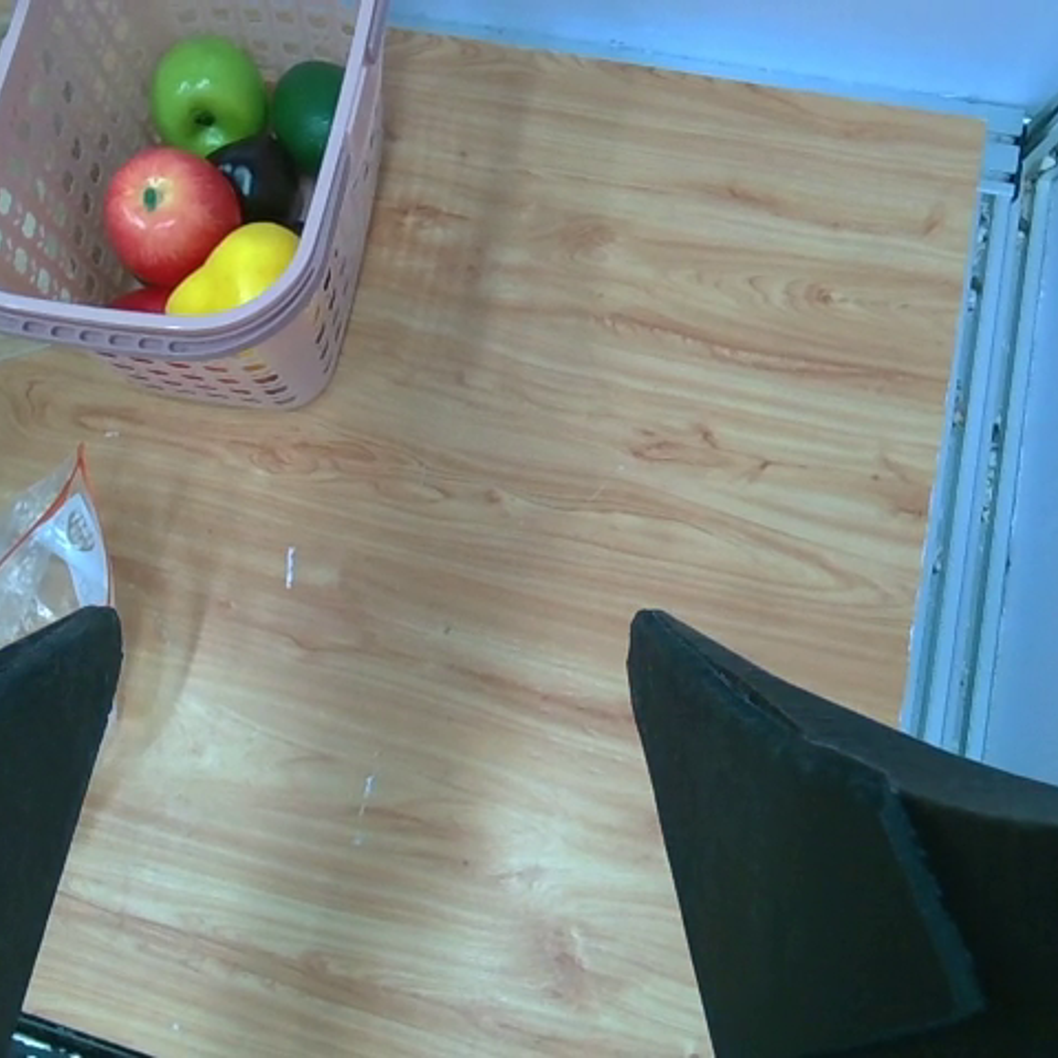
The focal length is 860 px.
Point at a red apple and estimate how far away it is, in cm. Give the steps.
Pixel: (168, 208)
Edge pixels: (119, 257), (210, 165)
Size in the image = sqrt((210 - 119)**2 + (257 - 165)**2) = 129 px
Actual size ~ 7.5 cm
Depth = focal length * actual size / size in the image = 860 * 7.5 / 129 = 50.0 cm
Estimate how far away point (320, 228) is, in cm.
41.2
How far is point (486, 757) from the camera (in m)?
0.513
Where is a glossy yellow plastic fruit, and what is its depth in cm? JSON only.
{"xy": [252, 254], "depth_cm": 46.2}
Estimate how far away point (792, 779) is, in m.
0.090
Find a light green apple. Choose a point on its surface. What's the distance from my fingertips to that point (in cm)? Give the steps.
Where the fingertips would meet: at (373, 636), depth ~ 14.9 cm
Light green apple: at (208, 87), depth ~ 54.9 cm
Forward = object depth - fingertip depth = 54.9 - 14.9 = 40.0 cm
Right of the fingertips ~ -12.4 cm
Down from the fingertips ~ -30.1 cm
Straight-line distance = sqrt(forward**2 + right**2 + down**2) = sqrt(40.0**2 + (-12.4)**2 + (-30.1)**2) = 51.6 cm
